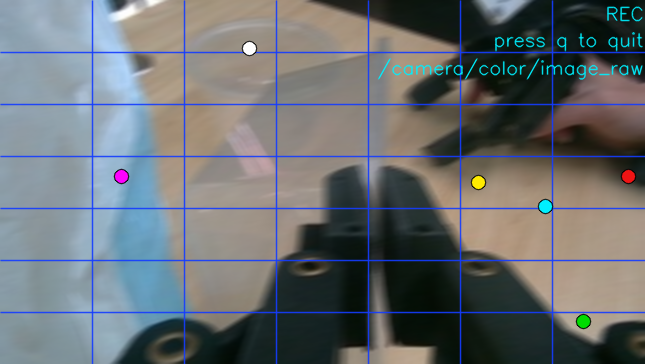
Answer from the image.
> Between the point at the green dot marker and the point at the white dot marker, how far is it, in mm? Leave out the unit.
320
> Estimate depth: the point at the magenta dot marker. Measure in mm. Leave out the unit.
124
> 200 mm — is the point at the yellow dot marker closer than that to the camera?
No
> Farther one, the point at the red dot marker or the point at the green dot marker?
point at the red dot marker
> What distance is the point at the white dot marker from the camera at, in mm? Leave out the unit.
355
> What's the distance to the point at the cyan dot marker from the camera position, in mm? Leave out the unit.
312
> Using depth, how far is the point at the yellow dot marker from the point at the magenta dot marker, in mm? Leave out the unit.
277
